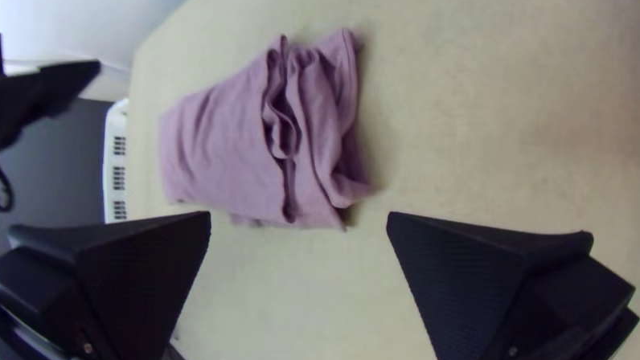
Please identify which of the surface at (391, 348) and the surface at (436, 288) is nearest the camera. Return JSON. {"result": "surface at (436, 288)"}
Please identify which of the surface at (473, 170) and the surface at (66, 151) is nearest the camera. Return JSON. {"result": "surface at (473, 170)"}
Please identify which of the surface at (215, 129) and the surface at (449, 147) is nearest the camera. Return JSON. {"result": "surface at (449, 147)"}
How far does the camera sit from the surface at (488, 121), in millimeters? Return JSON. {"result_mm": 149}
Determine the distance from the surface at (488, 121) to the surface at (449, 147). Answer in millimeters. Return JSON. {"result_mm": 32}
